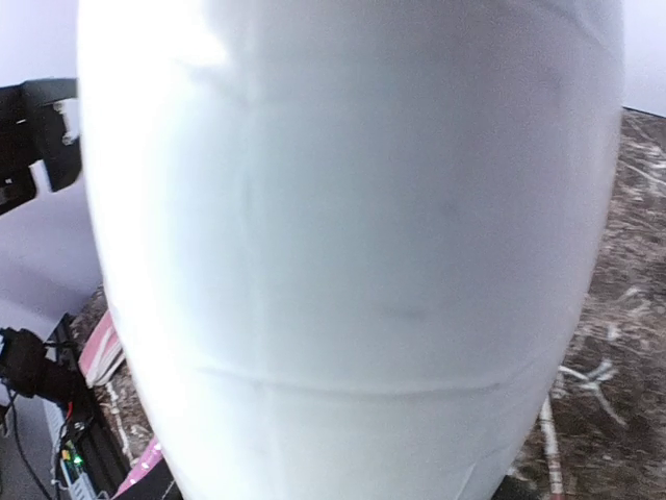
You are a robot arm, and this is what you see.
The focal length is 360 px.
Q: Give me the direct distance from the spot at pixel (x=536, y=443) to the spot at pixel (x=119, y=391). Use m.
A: Looks like 0.478 metres.
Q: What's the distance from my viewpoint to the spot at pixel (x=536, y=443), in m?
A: That's 0.203 metres.
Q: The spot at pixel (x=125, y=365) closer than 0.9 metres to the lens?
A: yep
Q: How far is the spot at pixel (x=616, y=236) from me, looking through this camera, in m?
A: Maybe 0.258 metres.
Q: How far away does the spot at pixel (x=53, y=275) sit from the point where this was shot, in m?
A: 0.543 metres, roughly.
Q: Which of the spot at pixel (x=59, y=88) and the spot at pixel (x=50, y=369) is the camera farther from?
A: Looks like the spot at pixel (x=50, y=369).
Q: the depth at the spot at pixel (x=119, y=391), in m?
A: The camera is 0.402 metres from the spot at pixel (x=119, y=391).
